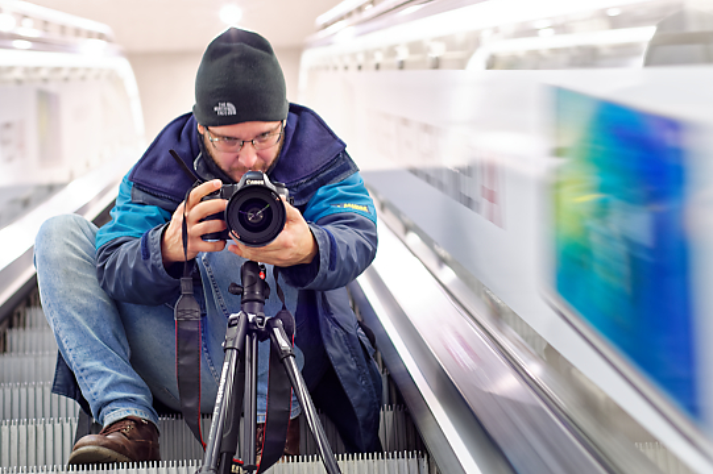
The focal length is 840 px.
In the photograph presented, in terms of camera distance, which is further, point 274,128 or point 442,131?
point 442,131

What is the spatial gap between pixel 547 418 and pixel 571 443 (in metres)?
0.11

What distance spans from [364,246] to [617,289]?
0.88 m

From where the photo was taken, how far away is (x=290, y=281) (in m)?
2.15

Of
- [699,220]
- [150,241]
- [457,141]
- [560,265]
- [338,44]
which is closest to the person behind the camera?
[699,220]

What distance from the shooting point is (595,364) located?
60.1 inches

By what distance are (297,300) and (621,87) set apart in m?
1.20

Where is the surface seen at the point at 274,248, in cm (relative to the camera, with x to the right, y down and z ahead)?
(-19, 3, 193)

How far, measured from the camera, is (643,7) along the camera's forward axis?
1385mm

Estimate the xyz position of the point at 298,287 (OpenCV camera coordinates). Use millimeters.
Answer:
(-154, 134, 2222)

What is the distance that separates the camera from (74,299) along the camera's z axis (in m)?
2.31

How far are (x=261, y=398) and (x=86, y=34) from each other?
11.0m

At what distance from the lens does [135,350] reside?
243cm

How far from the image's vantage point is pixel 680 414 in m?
1.23

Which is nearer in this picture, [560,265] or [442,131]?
[560,265]

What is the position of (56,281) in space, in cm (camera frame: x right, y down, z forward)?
(-84, 12, 233)

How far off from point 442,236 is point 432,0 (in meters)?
0.82

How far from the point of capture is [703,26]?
1.21 meters

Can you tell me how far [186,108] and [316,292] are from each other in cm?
1546

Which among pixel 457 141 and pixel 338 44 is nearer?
pixel 457 141

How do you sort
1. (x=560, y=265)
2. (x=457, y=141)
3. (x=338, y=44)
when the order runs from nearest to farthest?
(x=560, y=265) → (x=457, y=141) → (x=338, y=44)

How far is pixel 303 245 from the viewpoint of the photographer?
78.6 inches

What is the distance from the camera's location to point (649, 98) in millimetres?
1336
